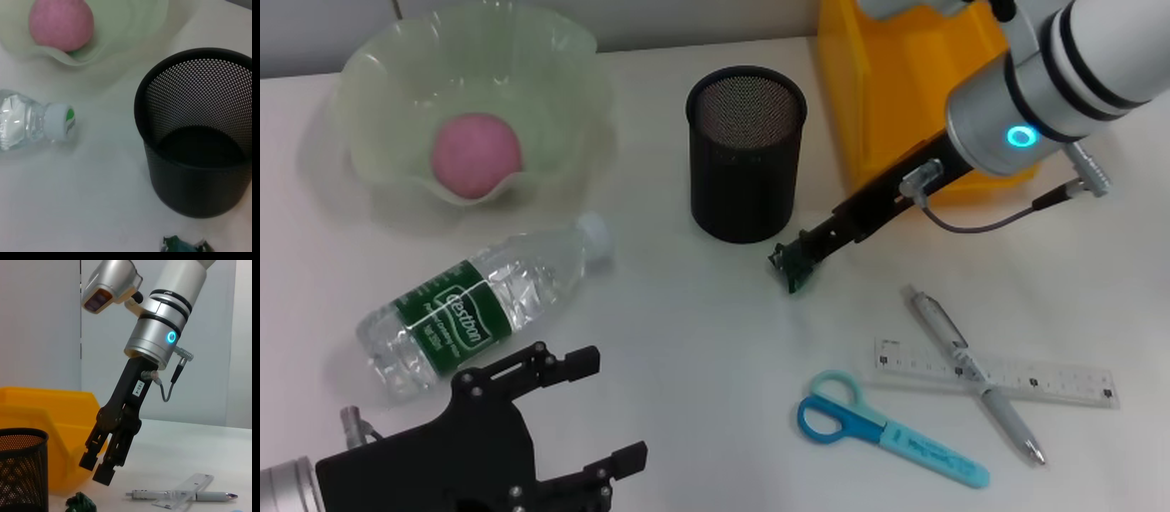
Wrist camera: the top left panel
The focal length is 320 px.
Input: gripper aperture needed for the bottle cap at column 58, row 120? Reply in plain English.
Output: Measured across, the bottle cap at column 58, row 120 comes to 2.7 cm.
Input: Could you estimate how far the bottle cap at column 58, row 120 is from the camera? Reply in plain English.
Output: The distance between the lens and the bottle cap at column 58, row 120 is 26.3 cm.
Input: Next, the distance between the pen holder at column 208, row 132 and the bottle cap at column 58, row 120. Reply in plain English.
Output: The real-world distance between the pen holder at column 208, row 132 and the bottle cap at column 58, row 120 is approximately 12.8 cm.
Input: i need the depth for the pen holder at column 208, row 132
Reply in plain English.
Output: The z-distance from the camera to the pen holder at column 208, row 132 is 27.6 cm.
